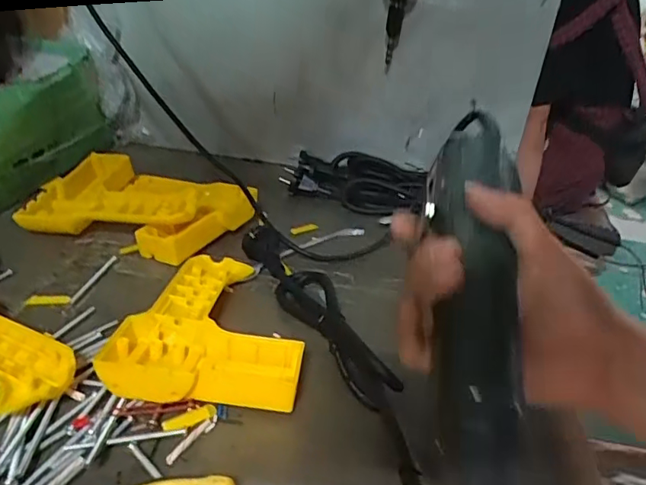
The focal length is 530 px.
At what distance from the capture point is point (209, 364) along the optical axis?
1.157 ft

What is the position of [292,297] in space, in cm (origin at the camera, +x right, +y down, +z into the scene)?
(-2.4, 4.3, 42.2)

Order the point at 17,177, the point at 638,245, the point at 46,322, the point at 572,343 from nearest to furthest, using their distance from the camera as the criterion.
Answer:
the point at 572,343 < the point at 46,322 < the point at 17,177 < the point at 638,245

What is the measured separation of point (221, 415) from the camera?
325mm

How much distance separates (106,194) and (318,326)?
9.60 inches

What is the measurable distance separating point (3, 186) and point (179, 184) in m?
0.15

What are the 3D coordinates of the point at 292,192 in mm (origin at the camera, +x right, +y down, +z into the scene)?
(-33, -56, 592)

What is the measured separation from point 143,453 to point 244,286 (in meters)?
0.17

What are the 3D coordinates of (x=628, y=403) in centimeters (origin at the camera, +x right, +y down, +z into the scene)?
(14.4, 7.6, 24.0)

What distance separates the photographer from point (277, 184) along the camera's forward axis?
58.9 centimetres

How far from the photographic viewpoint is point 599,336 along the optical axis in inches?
9.64

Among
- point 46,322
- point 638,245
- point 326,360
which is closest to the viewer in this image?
point 326,360

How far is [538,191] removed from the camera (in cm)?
102.1

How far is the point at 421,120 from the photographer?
647 mm

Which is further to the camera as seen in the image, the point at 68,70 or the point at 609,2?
the point at 609,2

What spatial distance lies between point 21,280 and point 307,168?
0.996ft

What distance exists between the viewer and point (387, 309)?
43.4cm

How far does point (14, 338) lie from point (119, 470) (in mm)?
118

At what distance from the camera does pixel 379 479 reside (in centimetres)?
28.3

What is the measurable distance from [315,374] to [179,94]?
0.44 meters

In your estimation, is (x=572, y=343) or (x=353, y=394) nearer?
(x=572, y=343)

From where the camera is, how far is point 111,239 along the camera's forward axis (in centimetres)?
48.7

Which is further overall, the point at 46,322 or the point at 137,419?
the point at 46,322
